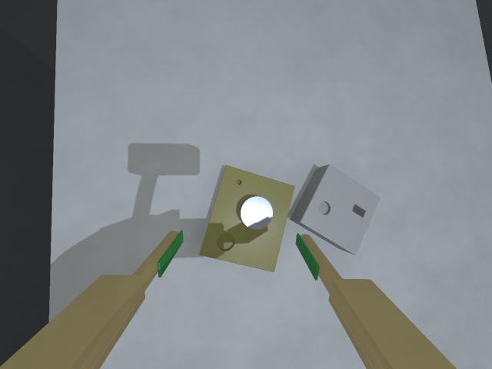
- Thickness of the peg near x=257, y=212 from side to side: 4 cm
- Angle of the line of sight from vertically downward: 11°
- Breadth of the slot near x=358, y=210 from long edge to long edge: 1 cm
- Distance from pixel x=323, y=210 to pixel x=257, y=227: 9 cm
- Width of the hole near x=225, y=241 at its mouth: 2 cm
